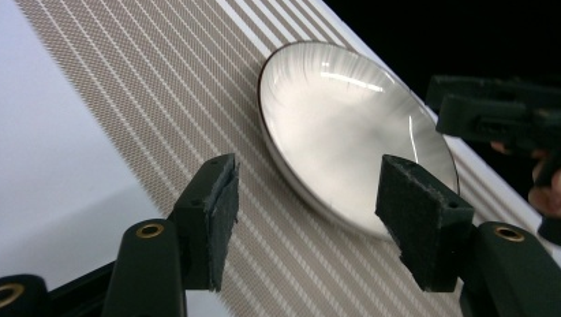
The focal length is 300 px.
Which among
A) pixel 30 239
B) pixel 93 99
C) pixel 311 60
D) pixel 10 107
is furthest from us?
pixel 311 60

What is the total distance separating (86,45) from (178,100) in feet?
0.23

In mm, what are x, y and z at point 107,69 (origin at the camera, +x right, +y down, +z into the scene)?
(-114, -59, 195)

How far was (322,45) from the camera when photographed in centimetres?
26.5

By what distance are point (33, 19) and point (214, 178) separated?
0.20 m

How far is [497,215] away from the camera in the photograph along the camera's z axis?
29.0cm

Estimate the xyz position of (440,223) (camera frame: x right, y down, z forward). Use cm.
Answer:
(3.9, 1.6, 7.1)

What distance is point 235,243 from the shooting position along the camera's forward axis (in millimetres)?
170

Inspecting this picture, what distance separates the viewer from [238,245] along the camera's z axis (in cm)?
17.0

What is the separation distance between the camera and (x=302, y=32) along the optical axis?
0.32 metres

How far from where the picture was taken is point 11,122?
0.15 metres

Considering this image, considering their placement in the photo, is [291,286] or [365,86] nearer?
[291,286]

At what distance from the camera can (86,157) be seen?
6.29 inches

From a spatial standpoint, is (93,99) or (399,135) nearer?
(93,99)

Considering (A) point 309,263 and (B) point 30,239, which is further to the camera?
(A) point 309,263

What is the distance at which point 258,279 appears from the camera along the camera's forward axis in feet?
0.54

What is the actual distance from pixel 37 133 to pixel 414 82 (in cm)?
39.2

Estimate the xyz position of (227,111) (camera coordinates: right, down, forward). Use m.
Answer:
(-0.039, -0.035, 0.219)

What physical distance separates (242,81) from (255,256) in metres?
0.14

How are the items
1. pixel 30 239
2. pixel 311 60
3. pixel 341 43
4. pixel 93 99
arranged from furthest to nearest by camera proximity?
pixel 341 43, pixel 311 60, pixel 93 99, pixel 30 239

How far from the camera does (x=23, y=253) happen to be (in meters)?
0.13

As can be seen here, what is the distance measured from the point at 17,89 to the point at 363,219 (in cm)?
22.6

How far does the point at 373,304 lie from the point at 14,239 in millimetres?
192
